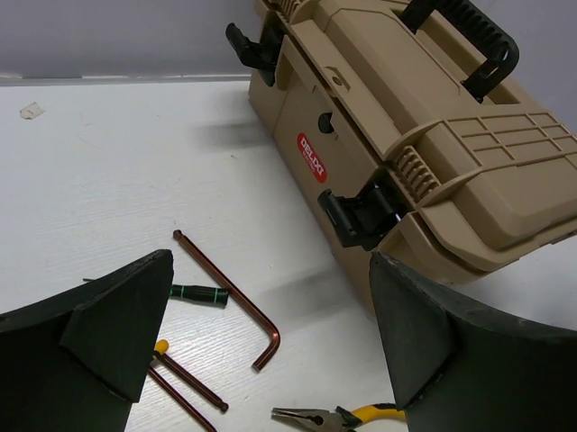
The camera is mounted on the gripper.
Q1. If this photo were flipped top to bottom, which half would the part of the toolbox located at (425, 161) appear in, left or right?
A1. right

Q2. Sweeping left in the camera image, does the gripper travel away from or toward the black latch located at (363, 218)?
A2. away from

